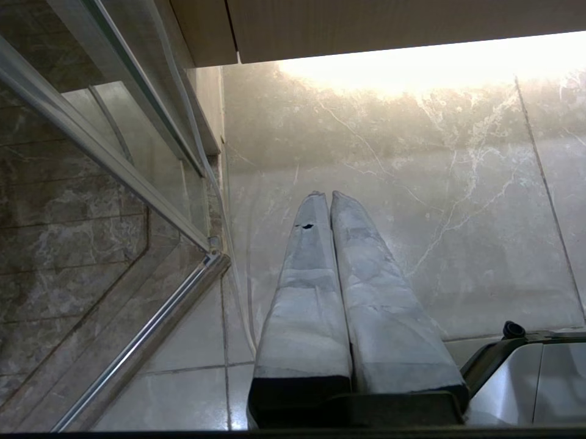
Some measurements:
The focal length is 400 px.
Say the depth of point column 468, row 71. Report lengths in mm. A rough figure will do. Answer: 760
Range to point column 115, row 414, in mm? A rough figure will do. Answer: 573
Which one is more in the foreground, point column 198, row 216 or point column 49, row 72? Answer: point column 49, row 72
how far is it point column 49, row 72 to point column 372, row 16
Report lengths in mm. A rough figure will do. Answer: 377
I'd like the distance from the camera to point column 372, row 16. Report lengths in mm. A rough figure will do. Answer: 483
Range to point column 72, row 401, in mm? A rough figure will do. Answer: 552
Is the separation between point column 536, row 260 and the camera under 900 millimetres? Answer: Yes
